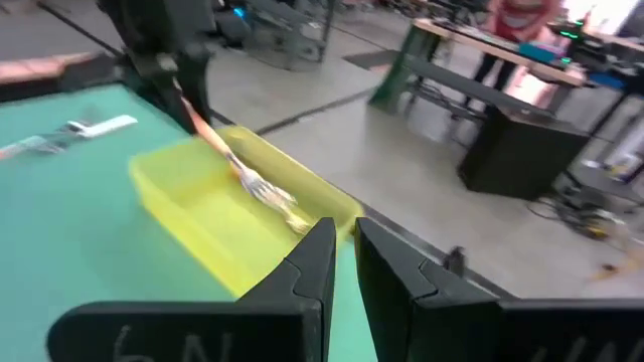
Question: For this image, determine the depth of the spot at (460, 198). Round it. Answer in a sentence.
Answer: The spot at (460, 198) is at a depth of 89 in.

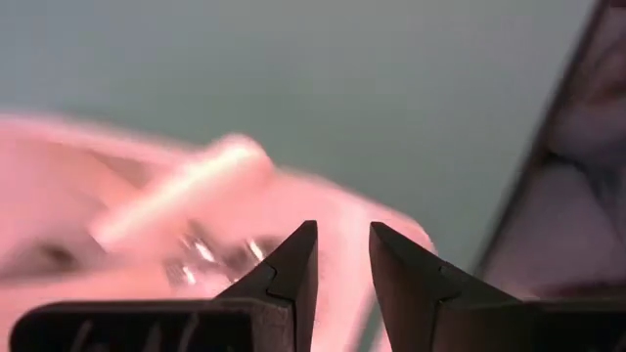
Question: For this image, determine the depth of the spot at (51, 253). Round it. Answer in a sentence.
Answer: The spot at (51, 253) is at a depth of 6 in.

